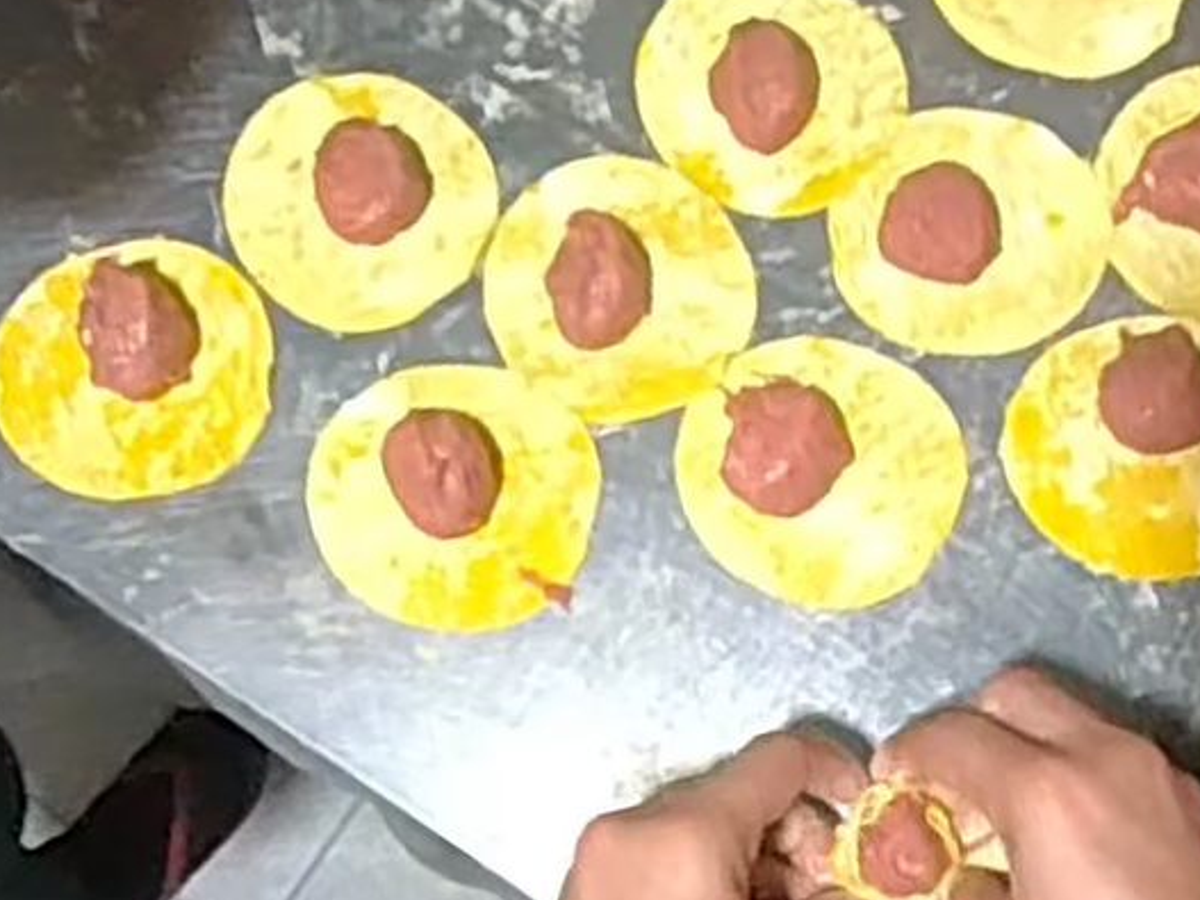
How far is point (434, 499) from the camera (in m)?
0.502
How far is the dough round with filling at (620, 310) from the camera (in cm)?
53.0
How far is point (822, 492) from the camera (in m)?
0.506
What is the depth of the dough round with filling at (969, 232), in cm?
53.6
